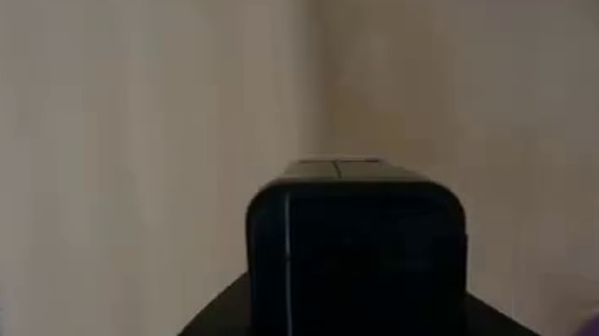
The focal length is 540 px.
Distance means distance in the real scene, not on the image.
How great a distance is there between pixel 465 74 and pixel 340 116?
3.28 inches

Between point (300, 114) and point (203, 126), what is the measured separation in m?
0.045

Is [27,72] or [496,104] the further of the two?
[496,104]

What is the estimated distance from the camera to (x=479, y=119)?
0.329 metres

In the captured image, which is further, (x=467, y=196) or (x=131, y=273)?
(x=467, y=196)

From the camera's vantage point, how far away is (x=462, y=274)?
0.075 meters

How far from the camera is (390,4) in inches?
13.66

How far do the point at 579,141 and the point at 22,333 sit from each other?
1.064 ft

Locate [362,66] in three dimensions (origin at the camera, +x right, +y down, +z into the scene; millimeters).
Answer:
(40, -65, 355)

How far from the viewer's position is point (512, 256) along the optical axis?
32.5 centimetres

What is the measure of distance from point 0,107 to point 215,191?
13.1 centimetres

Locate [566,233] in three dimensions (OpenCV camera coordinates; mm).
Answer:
(156, 38, 313)

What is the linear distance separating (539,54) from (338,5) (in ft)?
0.419

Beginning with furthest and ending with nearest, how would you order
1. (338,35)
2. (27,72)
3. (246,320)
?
1. (338,35)
2. (27,72)
3. (246,320)

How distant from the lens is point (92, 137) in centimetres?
25.6

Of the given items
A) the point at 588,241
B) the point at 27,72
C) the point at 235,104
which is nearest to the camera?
the point at 235,104

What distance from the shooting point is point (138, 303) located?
25.1 cm

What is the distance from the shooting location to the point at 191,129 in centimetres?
23.6

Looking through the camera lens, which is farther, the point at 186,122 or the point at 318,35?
the point at 318,35

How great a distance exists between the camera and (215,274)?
23.5 centimetres

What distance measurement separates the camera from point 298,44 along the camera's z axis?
21.5cm

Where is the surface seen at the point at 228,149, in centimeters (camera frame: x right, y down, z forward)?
(-3.0, -0.7, 22.9)

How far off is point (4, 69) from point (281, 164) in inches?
6.29
